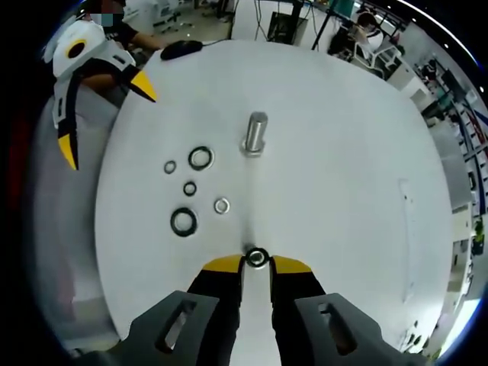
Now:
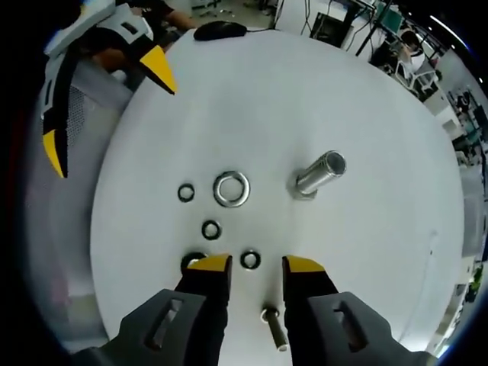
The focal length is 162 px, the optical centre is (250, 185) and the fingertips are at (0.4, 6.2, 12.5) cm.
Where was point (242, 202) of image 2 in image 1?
[210, 165]
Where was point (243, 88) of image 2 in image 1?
[204, 90]
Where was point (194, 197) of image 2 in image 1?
[175, 169]
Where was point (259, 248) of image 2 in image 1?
[227, 195]
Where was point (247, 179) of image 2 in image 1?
[212, 150]
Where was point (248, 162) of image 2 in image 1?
[211, 138]
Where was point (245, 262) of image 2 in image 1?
[217, 208]
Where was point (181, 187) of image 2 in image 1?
[165, 164]
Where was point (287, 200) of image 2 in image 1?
[241, 158]
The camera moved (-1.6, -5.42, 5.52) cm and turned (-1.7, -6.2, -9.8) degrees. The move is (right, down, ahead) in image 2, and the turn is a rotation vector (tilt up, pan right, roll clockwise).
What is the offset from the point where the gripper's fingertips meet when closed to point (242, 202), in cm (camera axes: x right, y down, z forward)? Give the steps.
Match in image 1: (210, 165)
Lens distortion: small
Corrected for the turn = (210, 165) rotated by (1.7, 6.2, 9.8) degrees = (232, 156)
Parallax in y = 156 - 202 = -46 px
Pixels from centre = 156 - 185 = -29 px
Depth = (focal length * move down - pixels from centre * move ahead) / parallax = (162 * (-5.42) - (-29) * 5.52) / (-46) = (-878.04 - (-160.08)) / (-46) = -717.96 / (-46) = 15.6 cm
Right of the camera = (x - centre x) * depth / focal length = (242 - 250) * 15.6 / 162 = -0.8 cm
Down from the camera = (y - centre y) * depth / focal length = (202 - 185) * 15.6 / 162 = 1.6 cm
Offset = (right, down, depth) - fingertips = (-0.8, 1.6, 15.6) - (0.4, 6.2, 12.5) = (-1.2, -4.6, 3.1) cm
Between the fingers? no
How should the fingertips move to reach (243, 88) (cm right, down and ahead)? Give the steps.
Match in image 1: (204, 90)
Lens distortion: too large to triangulate
Estimated depth ≈ 18.6 cm
Right of the camera ≈ -0.9 cm
Down from the camera ≈ -12.9 cm
Offset = (right, down, depth) - fingertips = (-0.9, -12.9, 18.6) - (0.4, 6.2, 12.5) = (-1.3, -19.1, 6.1) cm
Between the fingers? no
